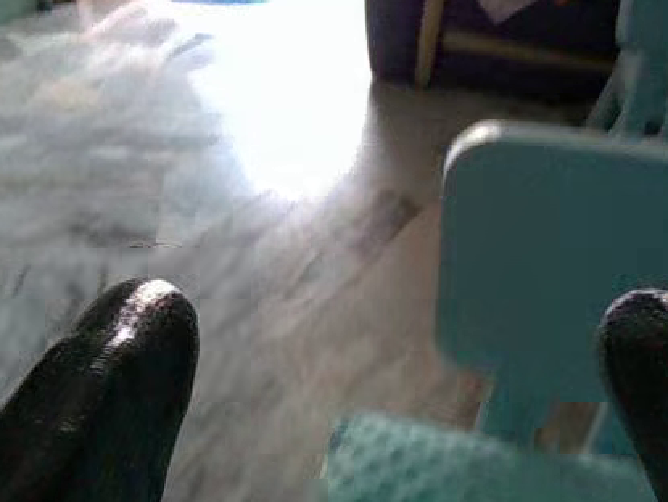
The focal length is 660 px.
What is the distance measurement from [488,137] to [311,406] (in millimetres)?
714

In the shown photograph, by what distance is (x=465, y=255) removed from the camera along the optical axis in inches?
18.31

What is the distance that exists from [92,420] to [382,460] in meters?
0.43

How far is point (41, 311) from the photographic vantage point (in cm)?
117.8

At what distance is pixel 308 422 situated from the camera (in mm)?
1026

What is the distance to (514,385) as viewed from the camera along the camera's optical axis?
51.3cm

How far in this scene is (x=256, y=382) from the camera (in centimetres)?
108.3

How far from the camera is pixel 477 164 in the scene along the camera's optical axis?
0.43m

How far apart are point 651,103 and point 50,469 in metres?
1.24

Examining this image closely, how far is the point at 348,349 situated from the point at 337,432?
610 mm

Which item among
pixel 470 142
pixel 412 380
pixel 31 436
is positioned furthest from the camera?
pixel 412 380

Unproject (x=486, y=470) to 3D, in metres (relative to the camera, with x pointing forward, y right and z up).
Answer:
(0.457, 0.109, -0.157)

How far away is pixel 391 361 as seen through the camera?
113.3 centimetres

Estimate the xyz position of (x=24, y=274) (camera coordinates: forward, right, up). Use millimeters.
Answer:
(1248, -580, -45)

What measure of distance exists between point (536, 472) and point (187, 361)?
421 mm

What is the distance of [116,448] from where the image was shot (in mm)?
72

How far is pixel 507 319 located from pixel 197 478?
0.63m

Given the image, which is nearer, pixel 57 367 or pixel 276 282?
pixel 57 367

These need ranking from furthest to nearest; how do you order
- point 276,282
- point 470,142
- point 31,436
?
point 276,282 → point 470,142 → point 31,436

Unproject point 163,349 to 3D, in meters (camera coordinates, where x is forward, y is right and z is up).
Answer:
(0.090, -0.023, -0.014)

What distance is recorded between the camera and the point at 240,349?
44.66 inches

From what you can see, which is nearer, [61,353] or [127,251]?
[61,353]

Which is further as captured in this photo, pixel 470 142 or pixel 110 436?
pixel 470 142
